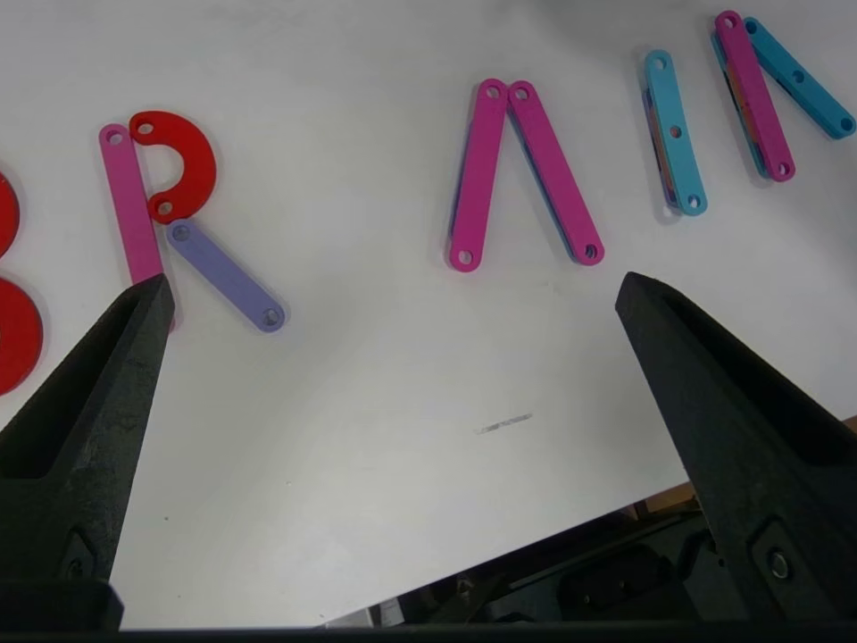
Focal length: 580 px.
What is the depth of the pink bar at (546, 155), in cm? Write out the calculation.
Actual size ≈ 13.3 cm
Opposite edges: (514, 82), (594, 265)
Size in the image = sqrt((594 - 514)^2 + (265 - 82)^2) = 200 px
Depth = focal length * actual size / size in the image = 580 * 13.3 / 200 = 38.6 cm
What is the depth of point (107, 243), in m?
0.336
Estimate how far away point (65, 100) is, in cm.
34.4
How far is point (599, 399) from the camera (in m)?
0.370
